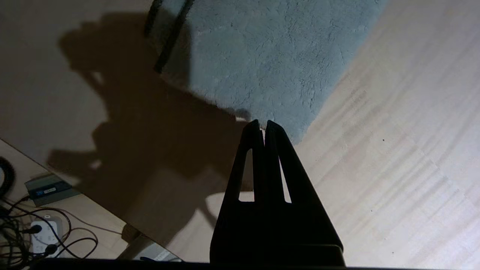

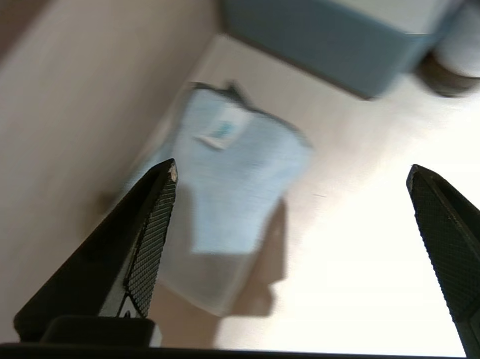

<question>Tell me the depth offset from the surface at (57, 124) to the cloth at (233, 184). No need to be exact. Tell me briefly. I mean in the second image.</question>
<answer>57 mm behind.</answer>
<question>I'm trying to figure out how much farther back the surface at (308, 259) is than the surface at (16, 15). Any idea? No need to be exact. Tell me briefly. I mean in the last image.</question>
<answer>115 mm farther.</answer>
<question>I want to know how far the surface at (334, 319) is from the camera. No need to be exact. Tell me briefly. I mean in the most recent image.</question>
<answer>246 mm from the camera.</answer>
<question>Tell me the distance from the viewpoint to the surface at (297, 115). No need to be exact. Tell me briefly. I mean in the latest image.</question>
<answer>Roughly 286 mm.</answer>
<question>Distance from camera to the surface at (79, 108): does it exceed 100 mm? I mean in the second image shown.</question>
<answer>yep</answer>
